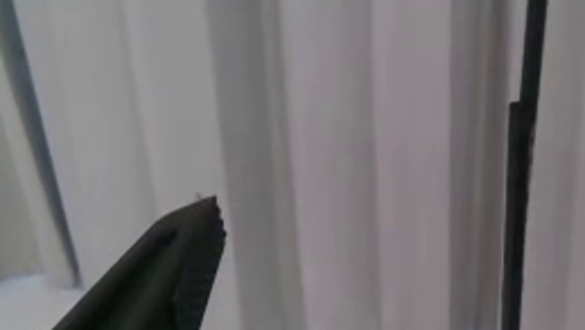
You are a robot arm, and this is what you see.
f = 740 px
1. Report the depth value at the spot at (120, 98). In m, please. Format: JSON
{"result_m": 1.41}
2. How far is the spot at (335, 143) to the spot at (120, 98) (m)? Format: JSON
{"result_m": 0.39}
3. what depth is the spot at (93, 132) at
In m, please. Format: JSON
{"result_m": 1.44}
